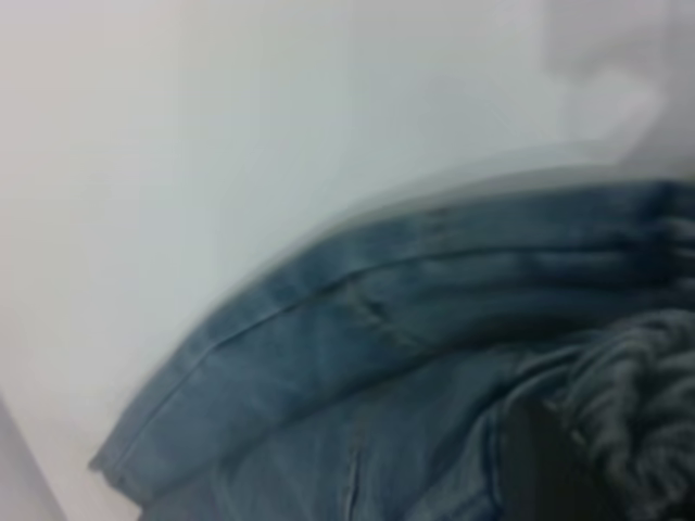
I want to know how far the surface at (529, 116) is from the camera.
A. 15.1 centimetres
B. 7.7 centimetres
C. 3.9 centimetres
A.

For the surface at (514, 443) and the surface at (689, 100), which is farther from the camera?
A. the surface at (689, 100)
B. the surface at (514, 443)
A.

camera to the surface at (427, 83) distance pls
A. 30.3 centimetres
B. 15.7 centimetres
B.

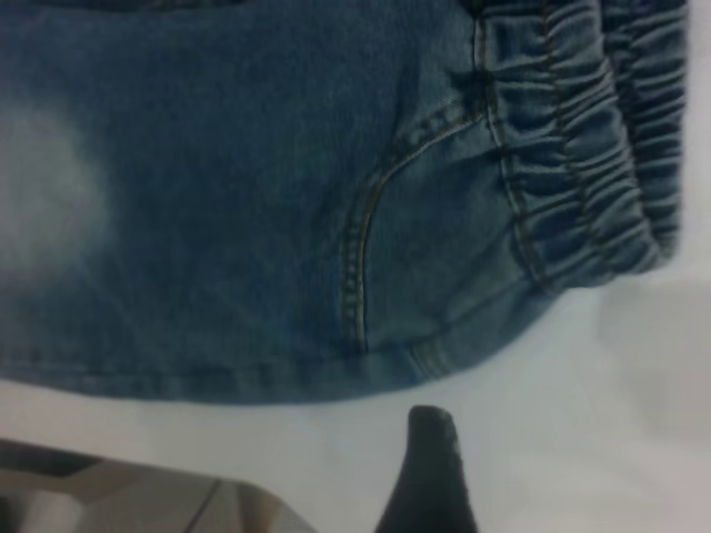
I want to know how far the surface at (651, 284) is from the camera.
A. 23.9 centimetres
B. 42.2 centimetres
A.

camera to the surface at (449, 163) distance pls
A. 51.1 centimetres
B. 25.8 centimetres
B.

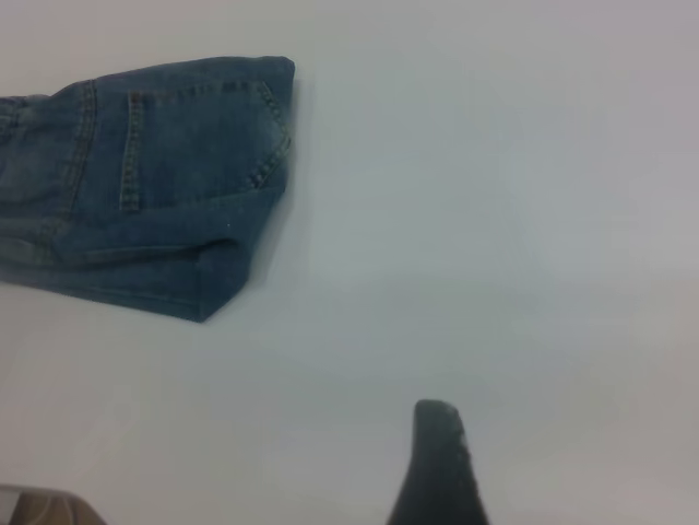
I want to know how far the surface at (569, 429) is from the camera.
A. 373.0 centimetres
B. 84.7 centimetres
C. 40.3 centimetres
D. 177.7 centimetres
C.

camera to the surface at (335, 208) distance pls
A. 166.7 centimetres
B. 92.3 centimetres
C. 300.9 centimetres
D. 51.1 centimetres
D.

